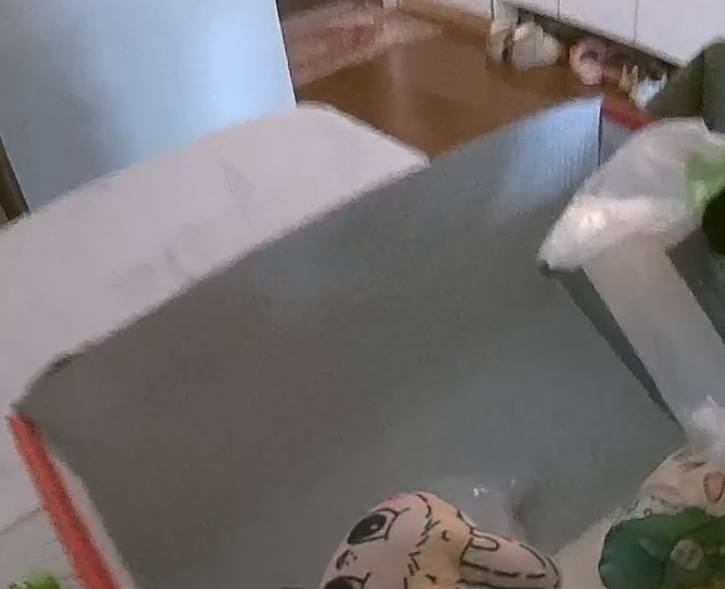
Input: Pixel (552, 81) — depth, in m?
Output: Relative to the camera, pixel (552, 81) sits at a depth of 2.12 m.
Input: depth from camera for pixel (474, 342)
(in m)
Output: The image puts pixel (474, 342) at a depth of 0.31 m.
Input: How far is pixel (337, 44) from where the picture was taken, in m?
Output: The estimated depth of pixel (337, 44) from the camera is 2.48 m.
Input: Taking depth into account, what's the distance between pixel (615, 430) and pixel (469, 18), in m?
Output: Pixel (615, 430) and pixel (469, 18) sit about 2.52 m from each other.
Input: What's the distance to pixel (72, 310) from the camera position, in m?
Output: Along the camera's viewing axis, pixel (72, 310) is 0.38 m out.
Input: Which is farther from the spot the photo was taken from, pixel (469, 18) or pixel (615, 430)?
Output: Measured from the camera, the farther of pixel (469, 18) and pixel (615, 430) is pixel (469, 18).
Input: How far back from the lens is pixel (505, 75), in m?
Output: The camera is separated from pixel (505, 75) by 2.16 m.
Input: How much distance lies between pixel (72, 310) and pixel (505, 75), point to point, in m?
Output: As the crow flies, pixel (72, 310) to pixel (505, 75) is 2.01 m.
